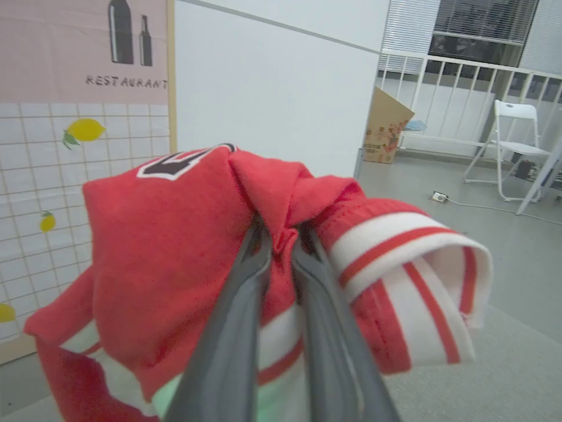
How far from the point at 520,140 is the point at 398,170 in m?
1.24

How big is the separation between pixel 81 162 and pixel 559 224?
2.72m

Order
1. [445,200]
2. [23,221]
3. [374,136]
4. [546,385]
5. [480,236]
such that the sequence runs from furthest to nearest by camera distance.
[374,136]
[445,200]
[480,236]
[23,221]
[546,385]

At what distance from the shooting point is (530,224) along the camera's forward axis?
1.90m

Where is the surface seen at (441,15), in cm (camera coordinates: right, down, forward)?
(150.7, -183.3, 264.1)

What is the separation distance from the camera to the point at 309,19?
989 mm

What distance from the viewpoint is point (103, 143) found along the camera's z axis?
0.57 meters

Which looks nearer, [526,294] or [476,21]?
[526,294]

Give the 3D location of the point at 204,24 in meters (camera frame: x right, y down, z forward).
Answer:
(-0.214, -0.518, 0.763)

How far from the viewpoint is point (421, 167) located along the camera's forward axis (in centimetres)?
269.8

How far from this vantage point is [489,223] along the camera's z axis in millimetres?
1833

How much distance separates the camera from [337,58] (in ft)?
3.77

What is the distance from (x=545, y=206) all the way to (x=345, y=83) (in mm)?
2153

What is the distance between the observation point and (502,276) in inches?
53.05

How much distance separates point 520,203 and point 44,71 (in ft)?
9.38

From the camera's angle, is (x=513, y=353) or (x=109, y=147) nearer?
(x=513, y=353)

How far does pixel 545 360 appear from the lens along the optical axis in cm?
42.5

